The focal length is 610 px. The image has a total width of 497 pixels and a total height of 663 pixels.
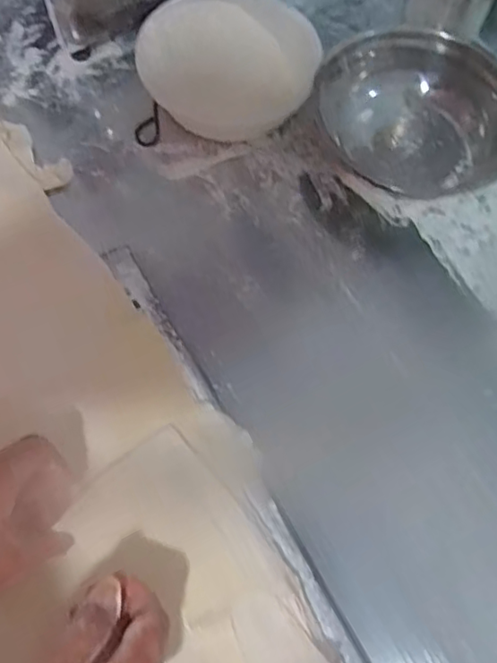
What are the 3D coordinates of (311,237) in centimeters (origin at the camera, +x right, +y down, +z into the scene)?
(6.6, -9.9, 63.9)

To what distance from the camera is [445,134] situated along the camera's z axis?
70.3 centimetres

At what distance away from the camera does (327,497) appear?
23.21 inches

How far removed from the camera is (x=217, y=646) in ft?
1.463

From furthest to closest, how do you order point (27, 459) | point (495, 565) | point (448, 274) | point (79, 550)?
point (448, 274) → point (495, 565) → point (79, 550) → point (27, 459)

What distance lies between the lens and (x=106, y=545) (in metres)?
0.465

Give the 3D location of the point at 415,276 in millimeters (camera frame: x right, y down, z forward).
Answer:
(170, -56, 617)

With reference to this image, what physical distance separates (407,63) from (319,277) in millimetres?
288

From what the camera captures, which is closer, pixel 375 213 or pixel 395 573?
pixel 395 573

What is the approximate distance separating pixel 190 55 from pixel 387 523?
1.744ft

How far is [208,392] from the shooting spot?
55.3cm

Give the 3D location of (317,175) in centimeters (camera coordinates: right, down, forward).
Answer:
(7.6, -17.1, 66.3)

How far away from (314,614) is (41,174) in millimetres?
502

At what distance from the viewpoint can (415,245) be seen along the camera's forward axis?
63.5 centimetres

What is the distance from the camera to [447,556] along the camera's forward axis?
0.561 metres

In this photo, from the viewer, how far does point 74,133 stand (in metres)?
0.678

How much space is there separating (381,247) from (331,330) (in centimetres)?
11.2

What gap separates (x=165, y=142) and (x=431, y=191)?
29.8cm

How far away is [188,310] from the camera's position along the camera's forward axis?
23.27 inches

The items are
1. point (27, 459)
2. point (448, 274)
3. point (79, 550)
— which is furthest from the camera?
point (448, 274)

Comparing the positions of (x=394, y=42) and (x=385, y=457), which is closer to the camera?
(x=385, y=457)

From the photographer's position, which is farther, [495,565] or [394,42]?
[394,42]

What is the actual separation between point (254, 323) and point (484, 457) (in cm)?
25.5
